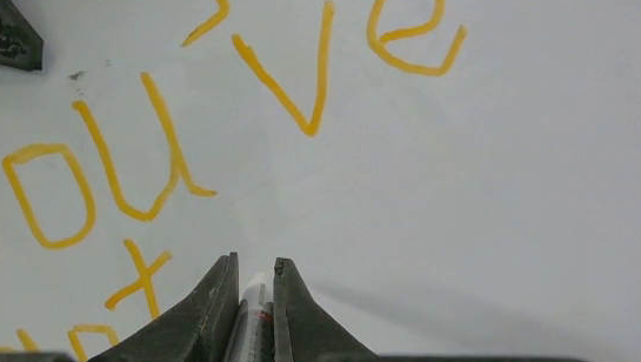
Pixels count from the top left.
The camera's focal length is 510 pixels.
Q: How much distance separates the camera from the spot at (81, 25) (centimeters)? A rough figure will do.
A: 19 centimeters
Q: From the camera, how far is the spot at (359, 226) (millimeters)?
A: 215 millimeters
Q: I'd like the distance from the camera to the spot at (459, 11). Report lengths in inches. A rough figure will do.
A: 8 inches
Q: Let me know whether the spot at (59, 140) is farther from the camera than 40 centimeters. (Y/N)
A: N
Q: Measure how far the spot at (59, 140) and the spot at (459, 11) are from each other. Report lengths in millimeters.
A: 164 millimeters
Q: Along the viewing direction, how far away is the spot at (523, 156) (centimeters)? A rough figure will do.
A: 22 centimeters
